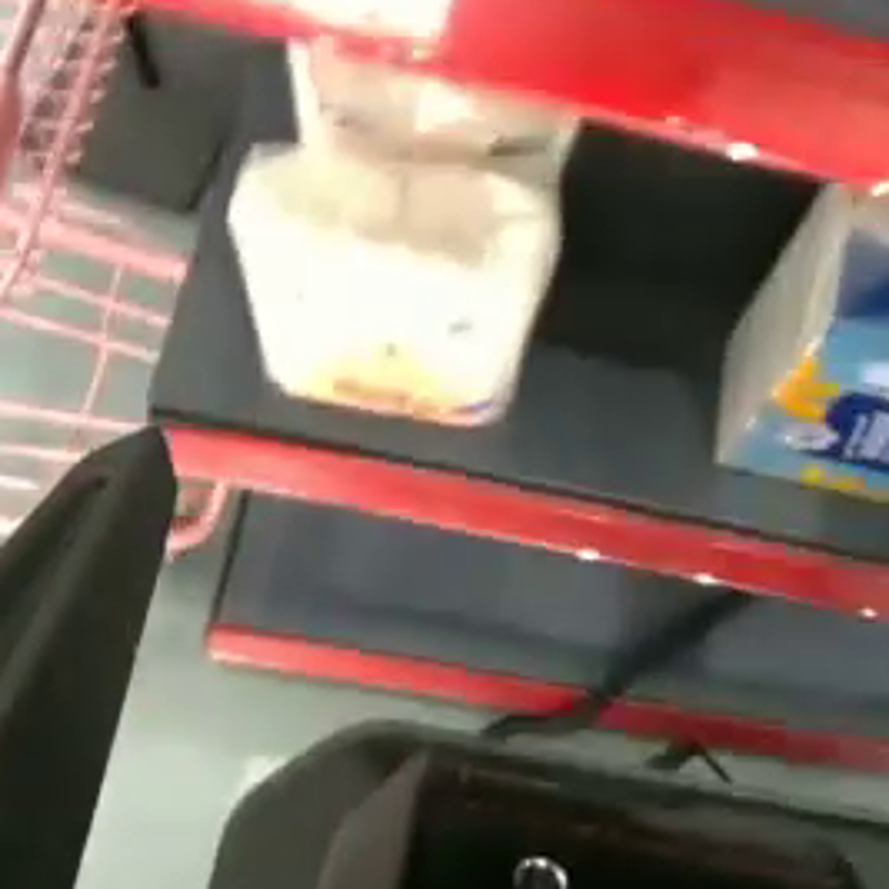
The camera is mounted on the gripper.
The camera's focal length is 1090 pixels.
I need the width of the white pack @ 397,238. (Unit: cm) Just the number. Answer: 15.8
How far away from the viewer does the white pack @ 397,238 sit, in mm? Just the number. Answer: 545
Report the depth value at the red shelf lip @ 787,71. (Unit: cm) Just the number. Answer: 28.5
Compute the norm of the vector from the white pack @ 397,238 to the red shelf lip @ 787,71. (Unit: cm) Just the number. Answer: 29.1
